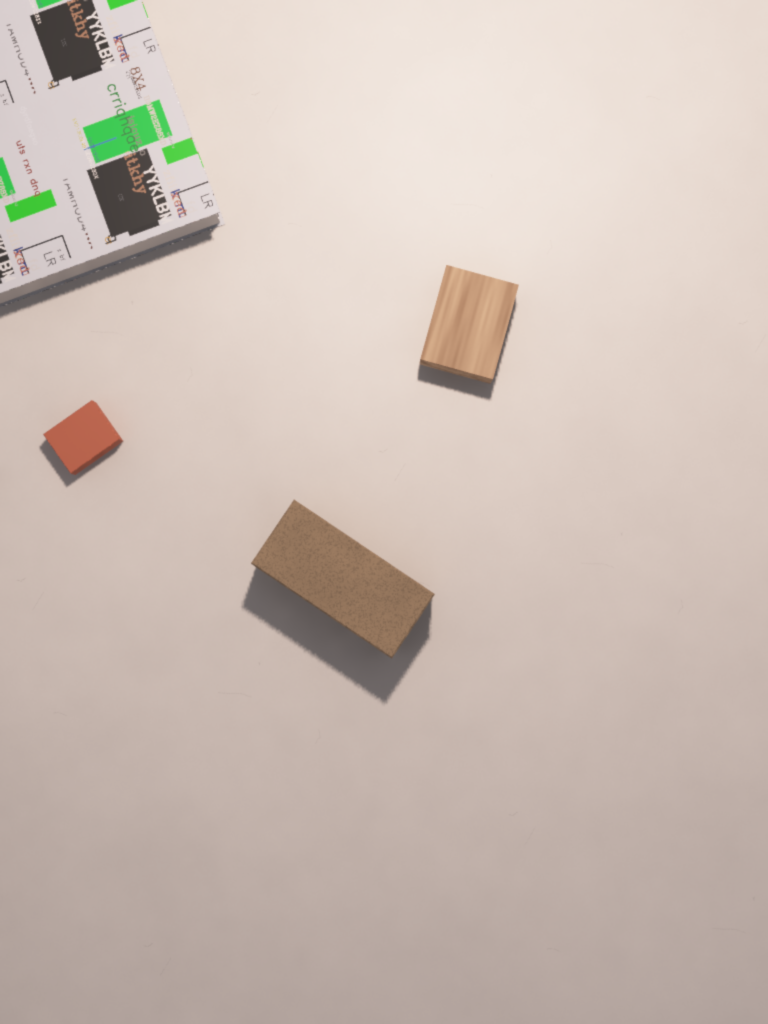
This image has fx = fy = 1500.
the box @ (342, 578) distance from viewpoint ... 0.727 metres
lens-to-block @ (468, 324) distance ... 0.749 metres
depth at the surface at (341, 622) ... 0.727 metres
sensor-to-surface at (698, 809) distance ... 0.759 metres
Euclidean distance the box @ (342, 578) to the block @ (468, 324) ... 0.142 metres
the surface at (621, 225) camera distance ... 0.770 metres
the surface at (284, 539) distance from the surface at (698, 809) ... 0.251 metres
